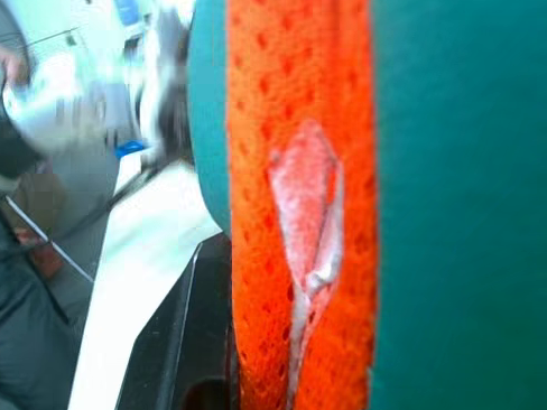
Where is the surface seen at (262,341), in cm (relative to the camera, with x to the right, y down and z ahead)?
(-0.1, 1.8, 5.7)

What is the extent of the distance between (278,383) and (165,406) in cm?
1.5

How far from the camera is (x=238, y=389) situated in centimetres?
5.7

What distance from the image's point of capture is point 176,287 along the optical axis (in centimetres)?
7.2

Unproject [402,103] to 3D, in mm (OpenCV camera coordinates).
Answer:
(14, -11, 51)

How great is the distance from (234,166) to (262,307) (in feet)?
0.061

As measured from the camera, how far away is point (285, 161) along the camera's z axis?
56mm

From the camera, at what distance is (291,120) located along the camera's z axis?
56 mm

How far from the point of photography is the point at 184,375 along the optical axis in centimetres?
5.6

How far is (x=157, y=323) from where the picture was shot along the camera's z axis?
0.066 metres

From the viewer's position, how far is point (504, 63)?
4.7 cm

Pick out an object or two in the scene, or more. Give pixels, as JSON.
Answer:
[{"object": "orange mesh", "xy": [252, 227]}]

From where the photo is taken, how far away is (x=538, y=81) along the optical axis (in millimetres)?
46

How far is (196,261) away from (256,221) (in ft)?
0.076

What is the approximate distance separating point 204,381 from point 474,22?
0.167 ft
